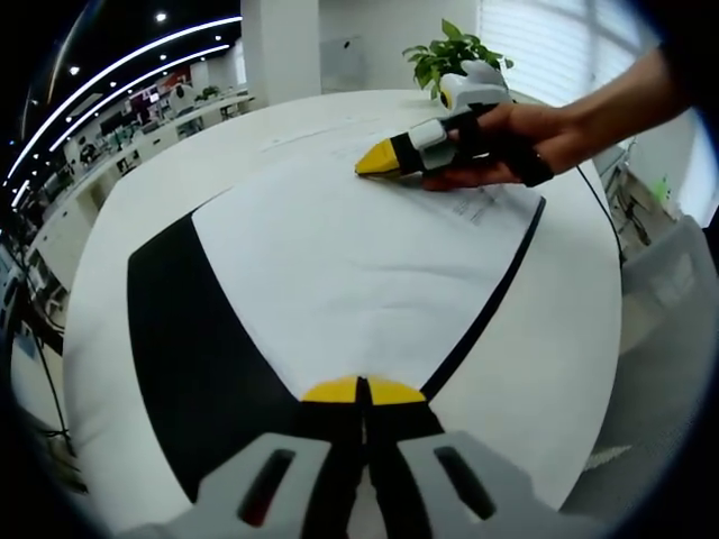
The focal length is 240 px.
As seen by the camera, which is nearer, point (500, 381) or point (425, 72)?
point (500, 381)

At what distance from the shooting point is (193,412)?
0.101 metres

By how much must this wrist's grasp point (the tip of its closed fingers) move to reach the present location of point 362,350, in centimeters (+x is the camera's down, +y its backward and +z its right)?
(-1.1, -1.6, -0.4)

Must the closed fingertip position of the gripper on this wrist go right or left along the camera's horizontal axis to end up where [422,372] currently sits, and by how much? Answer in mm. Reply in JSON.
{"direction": "right", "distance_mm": 31}

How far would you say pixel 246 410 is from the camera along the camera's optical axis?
0.352 feet

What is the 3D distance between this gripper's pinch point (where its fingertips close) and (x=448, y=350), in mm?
51

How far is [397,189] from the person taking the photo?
0.789 feet

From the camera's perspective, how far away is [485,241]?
187 mm

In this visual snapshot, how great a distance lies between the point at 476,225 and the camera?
0.661 ft

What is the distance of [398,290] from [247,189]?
0.747ft

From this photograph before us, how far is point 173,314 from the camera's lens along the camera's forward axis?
14.7 cm

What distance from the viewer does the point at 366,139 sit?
34.9 cm

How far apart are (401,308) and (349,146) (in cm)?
27.9

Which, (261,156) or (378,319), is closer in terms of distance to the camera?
(378,319)

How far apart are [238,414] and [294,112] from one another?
77.5 centimetres

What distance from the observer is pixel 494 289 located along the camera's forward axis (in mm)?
156

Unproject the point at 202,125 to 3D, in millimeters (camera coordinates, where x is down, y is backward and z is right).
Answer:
(-2714, -3073, -2997)

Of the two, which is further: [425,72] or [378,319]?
[425,72]

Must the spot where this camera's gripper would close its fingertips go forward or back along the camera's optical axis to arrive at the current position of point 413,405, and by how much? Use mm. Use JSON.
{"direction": "back", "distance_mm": 38}

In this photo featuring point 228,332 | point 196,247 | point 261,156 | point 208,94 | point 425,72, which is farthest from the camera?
point 208,94

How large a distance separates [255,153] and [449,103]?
0.333 metres

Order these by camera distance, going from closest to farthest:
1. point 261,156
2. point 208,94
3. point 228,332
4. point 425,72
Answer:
point 228,332, point 261,156, point 425,72, point 208,94

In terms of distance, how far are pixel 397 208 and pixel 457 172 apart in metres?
0.073

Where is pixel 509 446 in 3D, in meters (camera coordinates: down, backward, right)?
(0.104, -0.089, 0.086)

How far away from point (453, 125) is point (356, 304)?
0.587 ft

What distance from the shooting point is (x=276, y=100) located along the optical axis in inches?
80.79

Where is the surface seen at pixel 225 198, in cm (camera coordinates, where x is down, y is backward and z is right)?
(-9.0, -25.3, -17.2)
